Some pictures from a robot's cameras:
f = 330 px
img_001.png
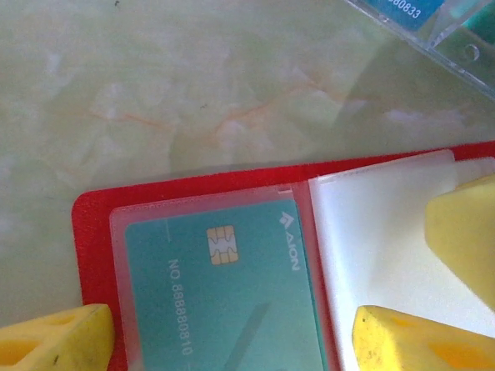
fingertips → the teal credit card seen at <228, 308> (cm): 0.4
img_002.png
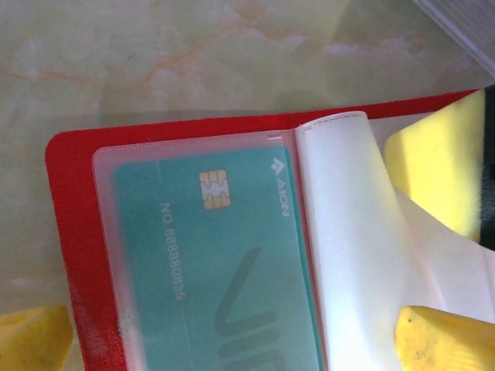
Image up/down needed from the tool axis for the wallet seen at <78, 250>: up
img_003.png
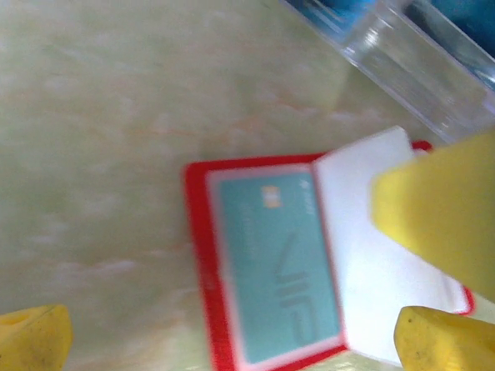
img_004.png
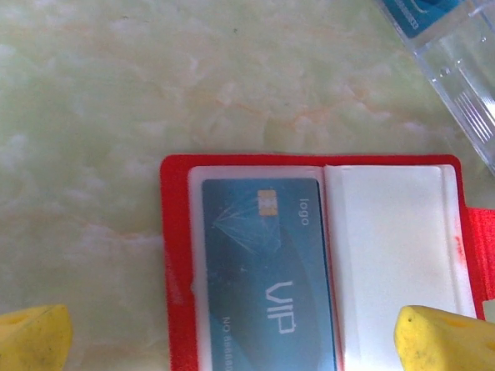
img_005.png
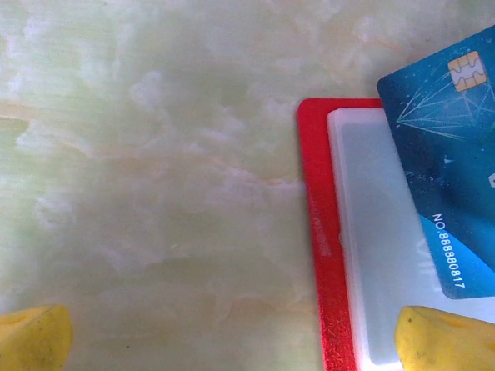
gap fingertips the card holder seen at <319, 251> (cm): 3.9
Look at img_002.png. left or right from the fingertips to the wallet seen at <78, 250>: left
